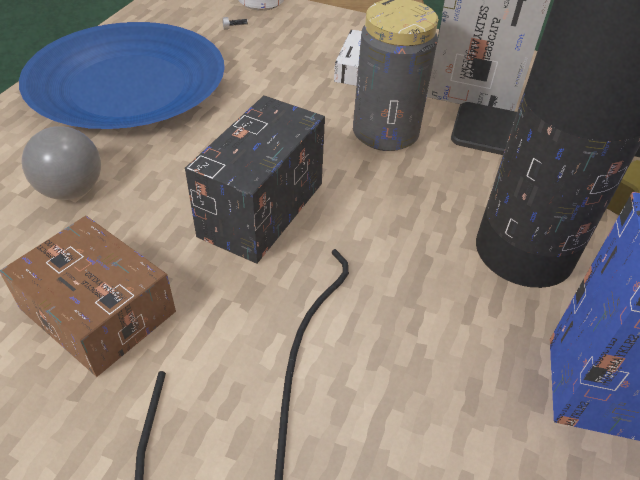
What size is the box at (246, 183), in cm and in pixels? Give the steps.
True span ≈ 14.7 cm
Edges: (201, 239), (306, 110)
Apparent span = √((306 − 201)² + (239 − 110)²) = 166 px
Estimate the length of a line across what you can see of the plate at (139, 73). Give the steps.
True span ≈ 22.3 cm
Edges: (19, 86), (223, 64)
Apparent span = √((223 − 19)² + (86 − 64)²) = 205 px
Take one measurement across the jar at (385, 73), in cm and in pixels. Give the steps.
True span ≈ 6.8 cm
Edges: (358, 71), (429, 78)
Apparent span = √((429 − 358)² + (78 − 71)²) = 71 px
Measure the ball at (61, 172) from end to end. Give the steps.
True span ≈ 6.4 cm
Edges: (61, 126), (61, 199)
Apparent span = 199 − 126 = 73 px
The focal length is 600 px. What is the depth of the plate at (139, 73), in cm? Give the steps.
Depth = focal length × true span ÷ apparent span = 600 × 22.3 ÷ 205 = 65.3 cm
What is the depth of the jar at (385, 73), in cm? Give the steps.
Depth = focal length × true span ÷ apparent span = 600 × 6.8 ÷ 71 = 57.5 cm
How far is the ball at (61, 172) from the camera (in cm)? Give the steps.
Depth = focal length × true span ÷ apparent span = 600 × 6.4 ÷ 73 = 52.6 cm
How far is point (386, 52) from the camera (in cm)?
54.2
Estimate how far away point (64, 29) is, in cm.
247.1
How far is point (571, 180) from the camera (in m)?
0.421
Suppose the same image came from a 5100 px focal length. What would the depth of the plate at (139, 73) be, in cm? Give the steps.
Depth = focal length × true span ÷ apparent span = 5100 × 22.3 ÷ 205 = 554.8 cm
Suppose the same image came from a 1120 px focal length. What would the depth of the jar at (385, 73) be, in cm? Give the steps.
Depth = focal length × true span ÷ apparent span = 1120 × 6.8 ÷ 71 = 107.3 cm
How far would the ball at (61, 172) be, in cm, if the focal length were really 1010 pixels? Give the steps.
Depth = focal length × true span ÷ apparent span = 1010 × 6.4 ÷ 73 = 88.5 cm
